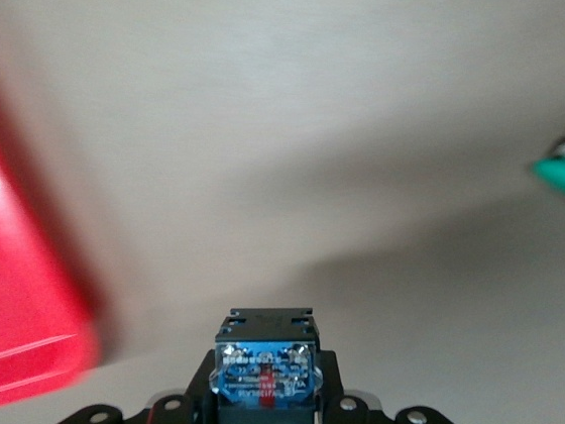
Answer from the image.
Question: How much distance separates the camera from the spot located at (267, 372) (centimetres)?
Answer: The spot located at (267, 372) sits about 13.0cm away.

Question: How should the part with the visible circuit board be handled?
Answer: Gently, and keep it dry

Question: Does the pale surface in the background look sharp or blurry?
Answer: Blurry

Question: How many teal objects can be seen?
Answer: One

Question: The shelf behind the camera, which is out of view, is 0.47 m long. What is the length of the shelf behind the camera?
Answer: The shelf behind the camera is 0.47 m long.

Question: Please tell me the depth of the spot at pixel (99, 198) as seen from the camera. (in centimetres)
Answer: 24.5cm, roughly.

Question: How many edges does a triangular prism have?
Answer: Nine

